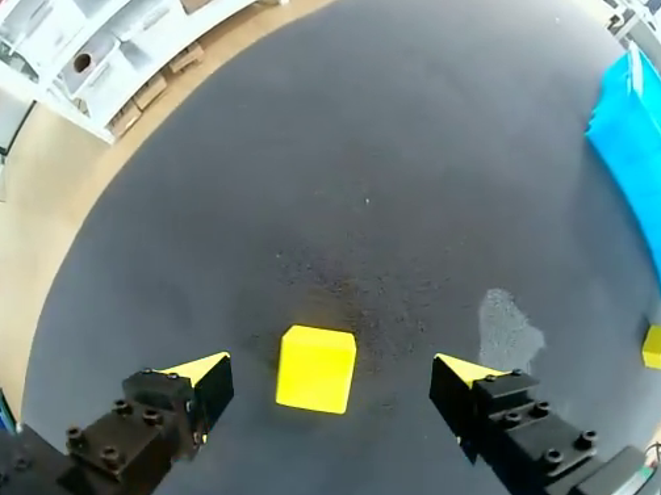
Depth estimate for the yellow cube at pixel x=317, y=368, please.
10.2 centimetres
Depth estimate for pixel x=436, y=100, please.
14.4 centimetres
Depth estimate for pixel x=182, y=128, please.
14.7 centimetres
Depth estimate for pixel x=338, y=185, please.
14.0 centimetres
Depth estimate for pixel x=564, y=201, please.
13.5 centimetres
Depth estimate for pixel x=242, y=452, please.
12.5 centimetres
